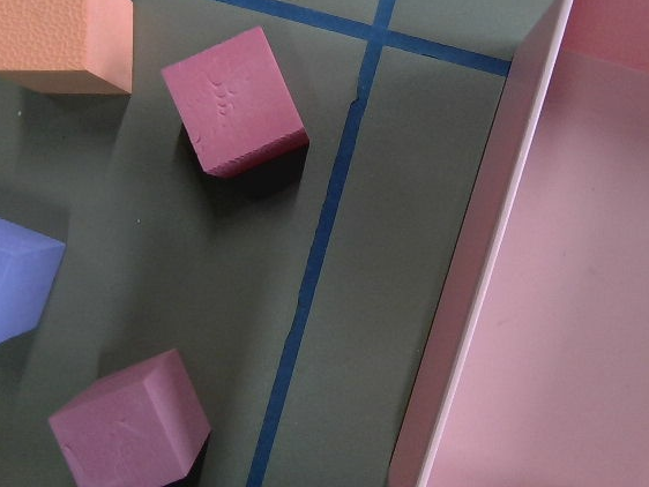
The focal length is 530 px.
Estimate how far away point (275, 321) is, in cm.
35.0
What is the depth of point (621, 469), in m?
0.344
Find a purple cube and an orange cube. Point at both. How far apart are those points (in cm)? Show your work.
Purple cube: pixel (7, 261), depth ≈ 29.5 cm
Orange cube: pixel (56, 25), depth ≈ 29.1 cm
Difference in the image plane ≈ 13.2 cm
Depth difference = 29.5 - 29.1 = 0.4 cm
Total distance = sqrt(difference in the image plane^2 + depth difference^2) = sqrt(13.2^2 + 0.4^2) = 13.2 cm
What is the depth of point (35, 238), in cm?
33.9
